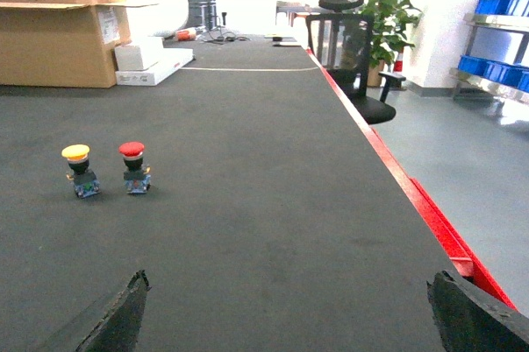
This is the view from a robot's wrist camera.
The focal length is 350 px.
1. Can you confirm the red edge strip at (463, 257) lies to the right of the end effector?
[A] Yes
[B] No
A
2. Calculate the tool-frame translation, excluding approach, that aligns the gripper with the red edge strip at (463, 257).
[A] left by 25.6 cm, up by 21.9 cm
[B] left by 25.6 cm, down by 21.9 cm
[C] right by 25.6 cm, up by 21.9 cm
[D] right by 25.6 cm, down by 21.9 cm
D
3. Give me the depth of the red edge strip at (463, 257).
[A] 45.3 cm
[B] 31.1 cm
A
